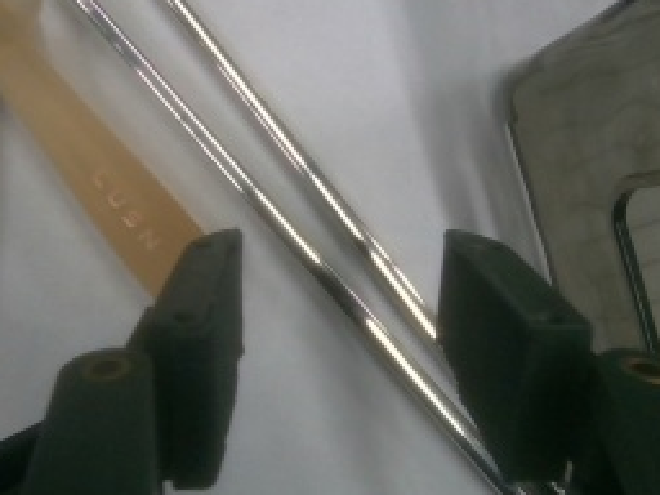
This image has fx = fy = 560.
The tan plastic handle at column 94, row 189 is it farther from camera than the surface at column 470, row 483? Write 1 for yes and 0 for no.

0

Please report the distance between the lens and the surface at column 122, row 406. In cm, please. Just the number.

6.0

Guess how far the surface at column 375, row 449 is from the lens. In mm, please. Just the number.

144

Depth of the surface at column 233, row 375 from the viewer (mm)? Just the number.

85

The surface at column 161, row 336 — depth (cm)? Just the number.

6.9

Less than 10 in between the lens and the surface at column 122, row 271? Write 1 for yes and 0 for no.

1

